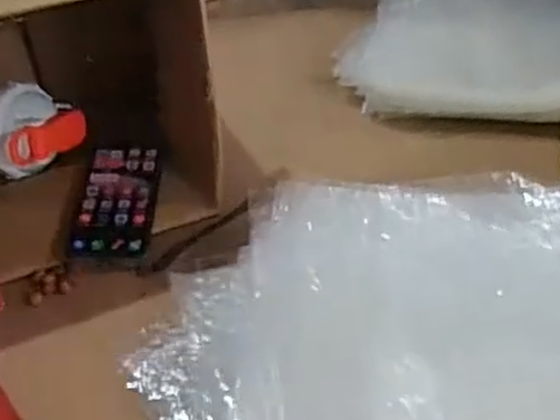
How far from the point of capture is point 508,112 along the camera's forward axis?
77.3 cm

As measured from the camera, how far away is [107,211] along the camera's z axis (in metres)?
0.710

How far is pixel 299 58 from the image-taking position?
0.888 m

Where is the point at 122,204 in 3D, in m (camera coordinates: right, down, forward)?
(-0.149, -0.005, 0.716)

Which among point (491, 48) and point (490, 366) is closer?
point (490, 366)

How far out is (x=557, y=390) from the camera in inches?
19.59

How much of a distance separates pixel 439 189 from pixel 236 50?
33.4 centimetres

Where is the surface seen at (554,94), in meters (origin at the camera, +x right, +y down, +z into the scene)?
(0.271, -0.114, 0.756)

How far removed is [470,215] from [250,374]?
0.792ft

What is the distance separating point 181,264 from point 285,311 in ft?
0.544

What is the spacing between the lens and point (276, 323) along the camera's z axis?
0.539 metres

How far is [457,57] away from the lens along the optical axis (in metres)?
0.819

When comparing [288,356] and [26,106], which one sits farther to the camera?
[26,106]

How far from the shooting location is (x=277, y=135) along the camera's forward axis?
853mm

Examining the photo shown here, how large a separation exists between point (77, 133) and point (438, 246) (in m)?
0.384

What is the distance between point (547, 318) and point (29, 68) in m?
0.638

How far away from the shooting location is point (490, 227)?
622 millimetres

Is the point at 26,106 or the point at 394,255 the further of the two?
the point at 26,106

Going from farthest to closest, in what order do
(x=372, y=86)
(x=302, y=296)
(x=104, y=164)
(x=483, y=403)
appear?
1. (x=372, y=86)
2. (x=104, y=164)
3. (x=302, y=296)
4. (x=483, y=403)

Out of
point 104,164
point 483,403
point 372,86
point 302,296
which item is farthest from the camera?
point 372,86

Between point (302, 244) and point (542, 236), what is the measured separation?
0.190m

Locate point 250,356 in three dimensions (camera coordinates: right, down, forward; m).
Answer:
(-0.020, 0.102, 0.528)

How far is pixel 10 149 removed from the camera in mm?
730
